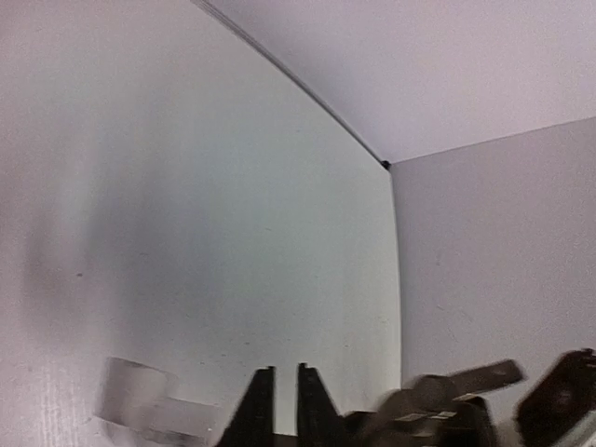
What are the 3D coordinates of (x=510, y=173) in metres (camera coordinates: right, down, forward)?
(0.602, -0.120, 0.717)

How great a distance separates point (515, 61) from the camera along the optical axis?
48.3 cm

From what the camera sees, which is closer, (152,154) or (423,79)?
(152,154)

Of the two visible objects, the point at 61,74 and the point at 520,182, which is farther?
the point at 520,182

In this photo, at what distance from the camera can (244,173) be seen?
38.8cm

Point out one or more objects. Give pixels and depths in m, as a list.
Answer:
- blurred white fitting (140, 400): 0.219 m

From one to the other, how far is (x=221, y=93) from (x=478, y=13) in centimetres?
44.9

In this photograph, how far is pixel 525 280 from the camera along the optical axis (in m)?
0.634

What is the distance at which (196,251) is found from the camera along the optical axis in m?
0.307

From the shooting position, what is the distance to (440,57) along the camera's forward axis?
510 mm

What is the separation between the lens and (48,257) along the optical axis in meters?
0.189

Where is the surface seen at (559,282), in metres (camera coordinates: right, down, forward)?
(0.664, 0.160, 0.576)

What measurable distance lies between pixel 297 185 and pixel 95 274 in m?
0.324

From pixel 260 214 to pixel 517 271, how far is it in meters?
0.678

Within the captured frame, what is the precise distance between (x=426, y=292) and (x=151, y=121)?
77.2 cm

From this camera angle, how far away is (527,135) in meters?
0.701

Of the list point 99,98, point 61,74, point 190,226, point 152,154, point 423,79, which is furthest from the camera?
point 423,79

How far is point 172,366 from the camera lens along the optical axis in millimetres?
257
